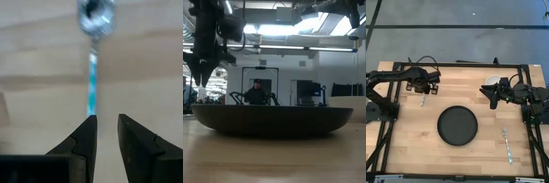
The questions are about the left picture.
Input: Compute the distance along the gripper's forward axis from the finger tips to the spoon located at 91,76.
[A] 0.097 metres [B] 0.356 metres [C] 0.185 metres [D] 0.050 metres
Output: [A] 0.097 metres
Input: Sideways adjustment for the spoon located at 91,76, in m?
Output: left by 0.007 metres
